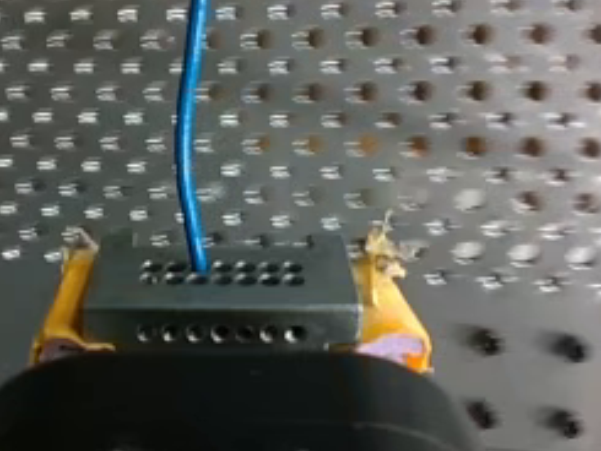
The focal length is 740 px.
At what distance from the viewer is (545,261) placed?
0.30m

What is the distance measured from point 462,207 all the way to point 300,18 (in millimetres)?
98

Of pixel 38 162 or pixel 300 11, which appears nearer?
pixel 300 11

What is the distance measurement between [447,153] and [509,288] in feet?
0.19

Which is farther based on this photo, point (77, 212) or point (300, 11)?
point (77, 212)

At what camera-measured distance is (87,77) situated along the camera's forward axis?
1.016 ft

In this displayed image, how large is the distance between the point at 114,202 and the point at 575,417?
8.35 inches

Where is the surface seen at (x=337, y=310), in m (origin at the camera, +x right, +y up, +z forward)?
(0.005, -0.013, 0.110)

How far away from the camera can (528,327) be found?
0.31m

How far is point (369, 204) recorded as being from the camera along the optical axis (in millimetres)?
306

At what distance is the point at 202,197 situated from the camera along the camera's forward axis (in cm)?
31.4

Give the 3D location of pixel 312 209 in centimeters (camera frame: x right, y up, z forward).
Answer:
(0.5, 0.7, 30.9)

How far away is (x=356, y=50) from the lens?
0.963 ft

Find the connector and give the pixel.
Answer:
(217, 285)

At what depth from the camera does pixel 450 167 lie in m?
0.30

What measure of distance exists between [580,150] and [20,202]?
0.23m

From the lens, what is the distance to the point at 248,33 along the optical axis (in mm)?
298

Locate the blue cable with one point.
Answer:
(192,89)
